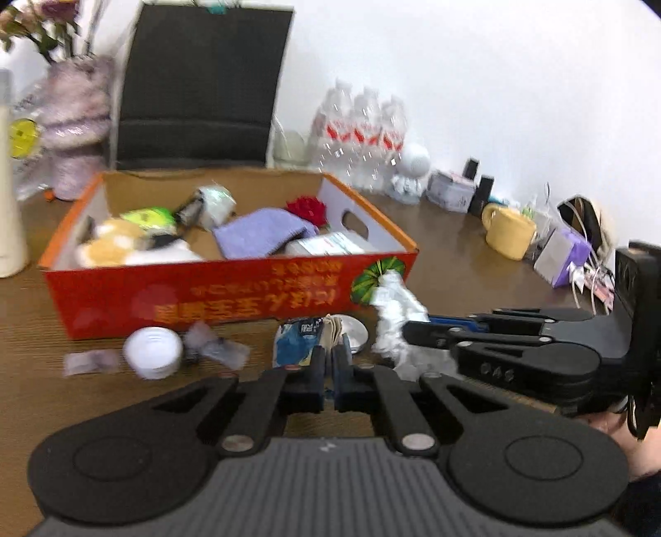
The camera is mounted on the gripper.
### The spot at pixel (139, 89) — depth? [metres]
0.332

### Distance of the spot at pixel (219, 331) from camera < 0.59m?
yep

### Which is farther out, the spot at pixel (521, 89) or the spot at pixel (283, 151)?
spot at pixel (521, 89)

### Which of the two, the spot at pixel (504, 88) or the spot at pixel (557, 185), is further from the camera?
spot at pixel (557, 185)

